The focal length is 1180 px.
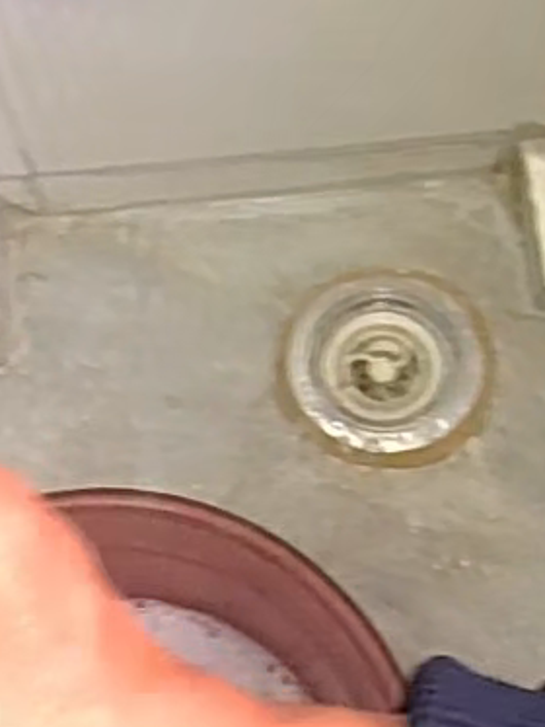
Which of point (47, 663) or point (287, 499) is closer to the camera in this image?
point (47, 663)

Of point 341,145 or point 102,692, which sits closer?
point 102,692

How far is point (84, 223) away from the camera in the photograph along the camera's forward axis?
0.79 metres

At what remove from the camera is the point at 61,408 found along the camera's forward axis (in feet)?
2.39

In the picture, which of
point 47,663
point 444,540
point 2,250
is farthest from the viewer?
point 2,250

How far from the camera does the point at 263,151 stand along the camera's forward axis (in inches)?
30.44

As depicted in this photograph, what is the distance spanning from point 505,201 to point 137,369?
26.5 centimetres

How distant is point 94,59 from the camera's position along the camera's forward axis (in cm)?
67.3

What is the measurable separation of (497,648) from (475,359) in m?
0.18

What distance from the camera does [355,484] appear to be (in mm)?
711

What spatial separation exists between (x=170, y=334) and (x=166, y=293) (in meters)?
0.03

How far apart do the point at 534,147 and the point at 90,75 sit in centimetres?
28.4

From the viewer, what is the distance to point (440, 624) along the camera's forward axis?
661mm

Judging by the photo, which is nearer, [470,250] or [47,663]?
[47,663]

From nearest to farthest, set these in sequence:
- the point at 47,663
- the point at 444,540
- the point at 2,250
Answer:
the point at 47,663 < the point at 444,540 < the point at 2,250

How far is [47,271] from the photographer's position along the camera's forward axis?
0.77 m

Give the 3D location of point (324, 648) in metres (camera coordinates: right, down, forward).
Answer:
(0.026, 0.141, 0.573)

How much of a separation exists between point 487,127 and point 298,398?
20.5 centimetres

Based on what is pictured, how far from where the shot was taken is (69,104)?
69.6 cm

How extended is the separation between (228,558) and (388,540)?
0.485ft

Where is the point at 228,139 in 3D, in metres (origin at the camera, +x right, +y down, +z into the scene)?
(-0.027, -0.138, 0.762)

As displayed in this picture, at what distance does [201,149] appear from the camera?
2.502ft

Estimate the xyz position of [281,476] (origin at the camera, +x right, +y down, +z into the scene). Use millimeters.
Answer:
(5, 68, 699)
